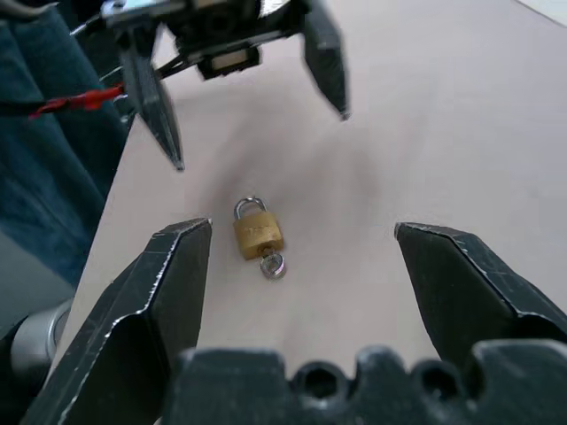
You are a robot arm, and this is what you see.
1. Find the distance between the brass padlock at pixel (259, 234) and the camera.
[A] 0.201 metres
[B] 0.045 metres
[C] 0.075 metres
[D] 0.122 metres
A
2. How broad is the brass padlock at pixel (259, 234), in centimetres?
2.5 centimetres.
